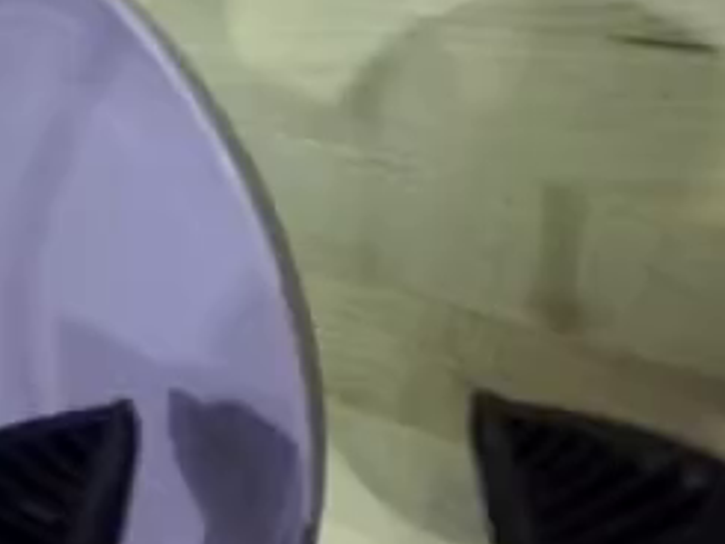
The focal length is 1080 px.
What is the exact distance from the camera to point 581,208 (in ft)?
1.116

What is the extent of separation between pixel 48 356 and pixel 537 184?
0.174 metres

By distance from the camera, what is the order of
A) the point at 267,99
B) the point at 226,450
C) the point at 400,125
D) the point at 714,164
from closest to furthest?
the point at 226,450 → the point at 714,164 → the point at 400,125 → the point at 267,99

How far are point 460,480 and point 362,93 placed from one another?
0.139m

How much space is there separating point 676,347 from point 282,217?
155 millimetres

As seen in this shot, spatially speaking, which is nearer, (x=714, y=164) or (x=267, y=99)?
(x=714, y=164)

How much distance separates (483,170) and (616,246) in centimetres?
5.2

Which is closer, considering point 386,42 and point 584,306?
point 584,306

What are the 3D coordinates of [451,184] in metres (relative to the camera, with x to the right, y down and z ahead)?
(0.029, -0.029, 0.367)

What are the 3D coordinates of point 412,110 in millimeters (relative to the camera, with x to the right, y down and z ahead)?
(17, -55, 375)

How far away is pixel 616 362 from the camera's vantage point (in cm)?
33.4

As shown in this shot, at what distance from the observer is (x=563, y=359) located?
1.128 ft

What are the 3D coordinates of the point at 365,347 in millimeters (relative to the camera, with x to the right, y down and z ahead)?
(1, 27, 388)

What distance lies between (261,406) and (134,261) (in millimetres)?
43

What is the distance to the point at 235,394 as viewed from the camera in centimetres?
19.1

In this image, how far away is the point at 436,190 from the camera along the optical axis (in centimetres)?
37.0

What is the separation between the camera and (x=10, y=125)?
222 millimetres

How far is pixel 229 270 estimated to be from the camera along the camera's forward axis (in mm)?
188

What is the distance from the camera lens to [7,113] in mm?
222

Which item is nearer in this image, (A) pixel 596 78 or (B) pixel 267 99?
(A) pixel 596 78

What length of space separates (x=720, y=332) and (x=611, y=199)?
5.1cm

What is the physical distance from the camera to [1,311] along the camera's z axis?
24.3 cm

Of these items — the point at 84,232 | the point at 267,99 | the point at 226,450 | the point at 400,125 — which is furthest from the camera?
the point at 267,99
